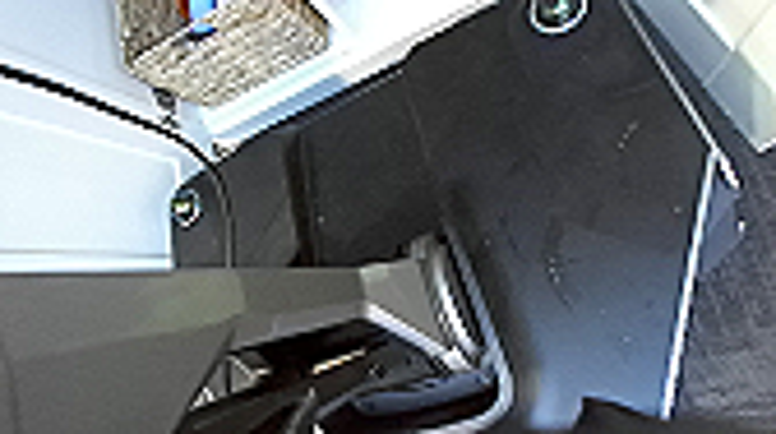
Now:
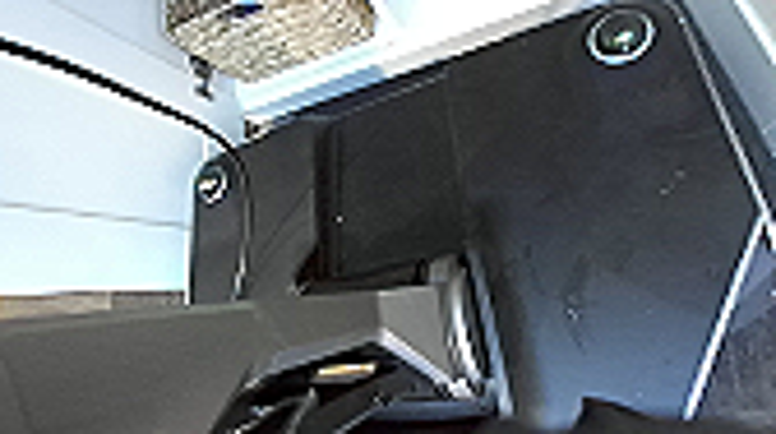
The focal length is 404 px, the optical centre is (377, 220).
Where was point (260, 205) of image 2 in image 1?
[238, 220]
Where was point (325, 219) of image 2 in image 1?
[304, 223]
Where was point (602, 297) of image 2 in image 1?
[579, 253]
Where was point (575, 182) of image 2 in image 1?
[537, 148]
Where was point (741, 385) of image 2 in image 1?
[728, 328]
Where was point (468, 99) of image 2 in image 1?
[426, 86]
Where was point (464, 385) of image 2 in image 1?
[459, 356]
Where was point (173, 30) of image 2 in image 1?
[131, 62]
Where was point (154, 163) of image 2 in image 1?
[127, 196]
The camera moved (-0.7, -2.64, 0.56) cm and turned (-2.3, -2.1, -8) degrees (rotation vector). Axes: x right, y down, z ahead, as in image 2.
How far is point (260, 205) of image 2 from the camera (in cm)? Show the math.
In image 1: (238, 220)
Lens distortion: small
With the camera's turn undone = (238, 220) rotated by (2.3, 2.1, 8) degrees = (257, 186)
Disparity in y = 186 - 205 = -19 px
Pixels from centre = 186 - 220 = -34 px
Depth = (focal length * move down - pixels from centre * move ahead) / disparity = (404 * (-2.64) - (-34) * 0.56) / (-19) = (-1066.56 - (-19.04)) / (-19) = -1047.52 / (-19) = 55.1 cm
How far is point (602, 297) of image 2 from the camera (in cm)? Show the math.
In image 1: (579, 253)
Lens distortion: small
With the camera's turn undone = (579, 253) rotated by (2.3, 2.1, 8) degrees = (591, 266)
Disparity in y = 266 - 297 = -31 px
Pixels from centre = 266 - 220 = 46 px
Depth = (focal length * move down - pixels from centre * move ahead) / disparity = (404 * (-2.64) - 46 * 0.56) / (-31) = (-1066.56 - 25.76) / (-31) = -1092.32 / (-31) = 35.2 cm
